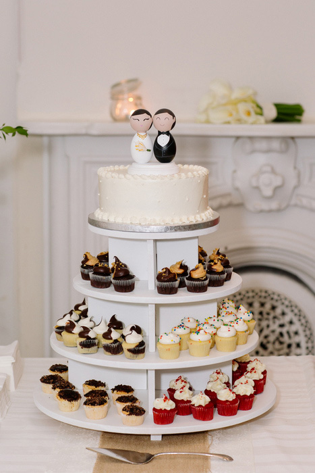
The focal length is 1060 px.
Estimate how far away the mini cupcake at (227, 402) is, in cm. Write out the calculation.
Edges: (227, 387), (227, 416)
Actual size ≈ 5.3 cm
Apparent size = 416 - 387 = 29 px
Depth = focal length · actual size / apparent size = 1060 · 5.3 / 29 = 193.7 cm
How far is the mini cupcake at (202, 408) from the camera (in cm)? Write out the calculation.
Edges: (201, 391), (201, 420)
Actual size ≈ 5.2 cm
Apparent size = 420 - 391 = 29 px
Depth = focal length · actual size / apparent size = 1060 · 5.2 / 29 = 190.1 cm
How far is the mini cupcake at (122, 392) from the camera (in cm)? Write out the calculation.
Edges: (112, 399), (133, 388)
Actual size ≈ 4.4 cm
Apparent size = √((133 - 112)² + (399 - 388)²) = 24 px
Depth = focal length · actual size / apparent size = 1060 · 4.4 / 24 = 194.3 cm
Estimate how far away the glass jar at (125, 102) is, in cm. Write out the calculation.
Edges: (125, 79), (125, 121)
Actual size ≈ 11.4 cm
Apparent size = 121 - 79 = 42 px
Depth = focal length · actual size / apparent size = 1060 · 11.4 / 42 = 287.7 cm
